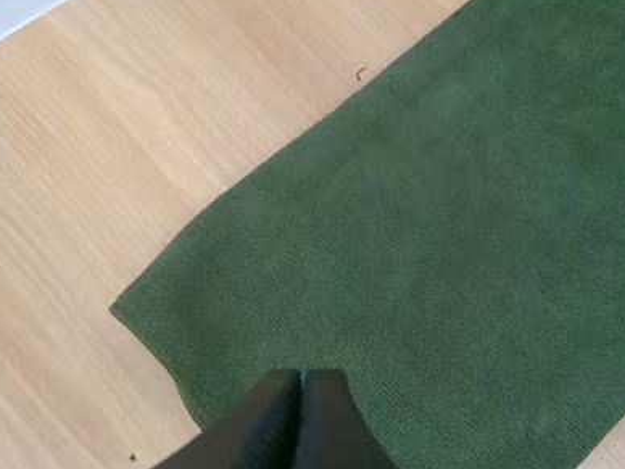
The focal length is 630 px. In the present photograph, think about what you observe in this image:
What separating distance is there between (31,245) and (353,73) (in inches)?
7.56

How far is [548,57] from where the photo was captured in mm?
332

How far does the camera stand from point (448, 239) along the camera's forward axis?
30.3 centimetres

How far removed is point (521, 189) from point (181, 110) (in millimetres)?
187

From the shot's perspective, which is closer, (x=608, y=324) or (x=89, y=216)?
(x=608, y=324)

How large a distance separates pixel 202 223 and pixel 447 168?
0.408 feet

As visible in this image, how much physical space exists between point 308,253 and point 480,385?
10.1 cm

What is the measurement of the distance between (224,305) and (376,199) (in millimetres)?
89

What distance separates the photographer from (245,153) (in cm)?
34.0

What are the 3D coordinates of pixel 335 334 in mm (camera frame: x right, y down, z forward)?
(11, 46, 290)

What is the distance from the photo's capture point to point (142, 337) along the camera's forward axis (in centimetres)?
28.4

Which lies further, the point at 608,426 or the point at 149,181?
the point at 149,181

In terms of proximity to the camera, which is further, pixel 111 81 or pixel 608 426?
pixel 111 81

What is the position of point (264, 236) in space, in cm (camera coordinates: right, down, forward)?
(-2.2, 0.1, 30.6)

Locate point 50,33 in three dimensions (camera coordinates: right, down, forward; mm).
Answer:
(-149, -115, 372)

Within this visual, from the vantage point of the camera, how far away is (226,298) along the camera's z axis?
0.296 metres

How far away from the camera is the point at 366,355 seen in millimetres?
286

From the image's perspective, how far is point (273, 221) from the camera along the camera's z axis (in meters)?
0.308

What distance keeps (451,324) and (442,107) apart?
11.5cm

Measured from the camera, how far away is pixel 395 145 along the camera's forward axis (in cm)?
32.0

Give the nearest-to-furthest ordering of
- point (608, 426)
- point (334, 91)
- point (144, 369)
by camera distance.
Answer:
1. point (608, 426)
2. point (144, 369)
3. point (334, 91)

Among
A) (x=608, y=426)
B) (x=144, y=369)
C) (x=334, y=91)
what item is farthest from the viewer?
(x=334, y=91)

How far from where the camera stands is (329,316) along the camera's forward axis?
11.54 inches
